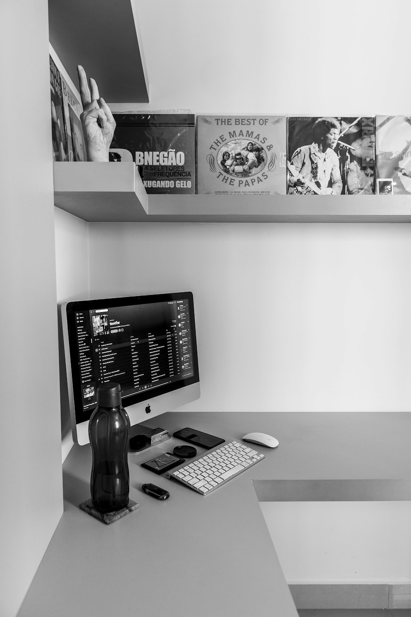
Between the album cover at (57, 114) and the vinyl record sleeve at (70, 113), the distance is 17 centimeters.
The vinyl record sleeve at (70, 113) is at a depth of 157 centimeters.
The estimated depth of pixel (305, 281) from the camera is 198 centimeters.
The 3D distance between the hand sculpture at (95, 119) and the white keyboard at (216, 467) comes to 96 centimeters.
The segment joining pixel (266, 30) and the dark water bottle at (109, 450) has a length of 152 centimeters.
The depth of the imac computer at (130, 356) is 158 centimeters.
